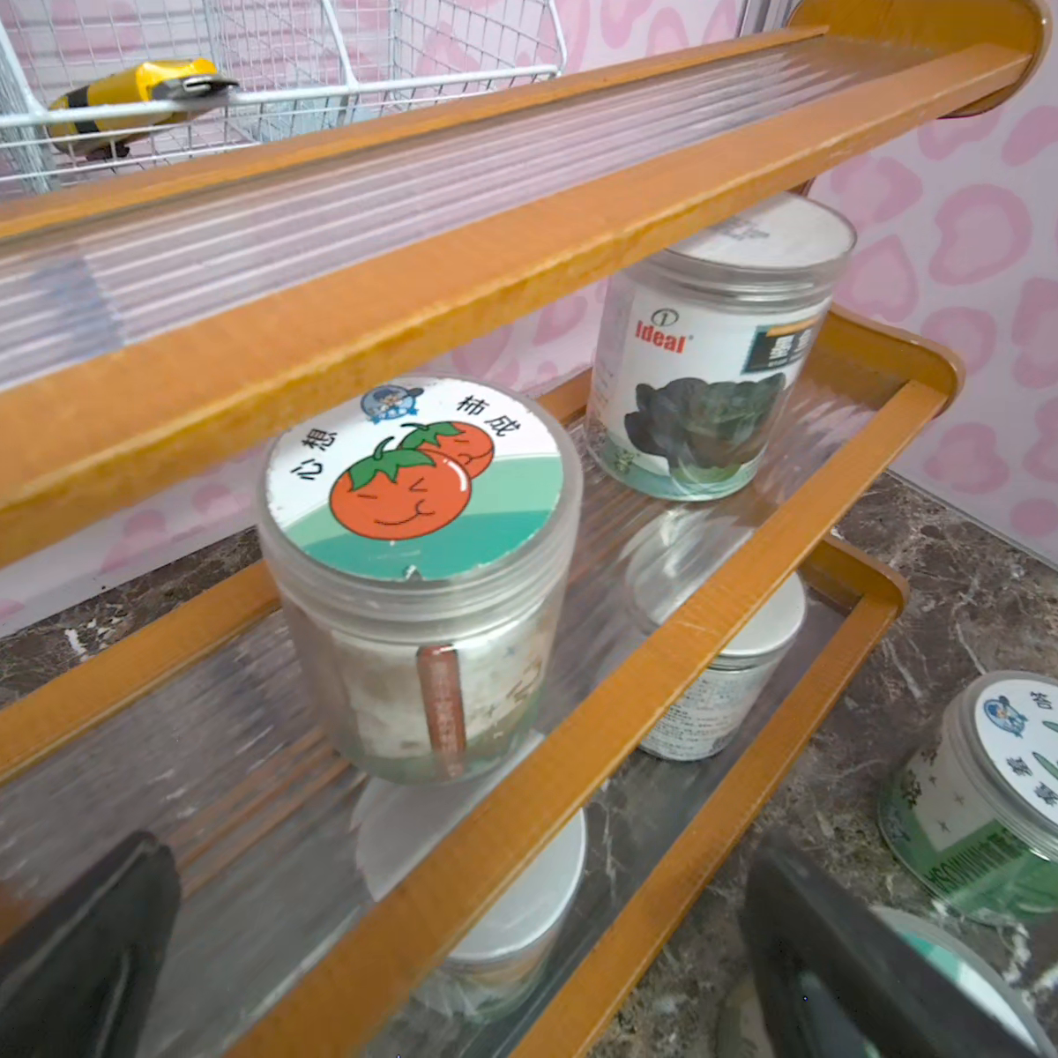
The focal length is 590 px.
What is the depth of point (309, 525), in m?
0.135
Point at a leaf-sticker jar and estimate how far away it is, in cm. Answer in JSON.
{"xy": [716, 310], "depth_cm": 20.9}
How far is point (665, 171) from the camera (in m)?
0.138
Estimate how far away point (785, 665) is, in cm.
38.5
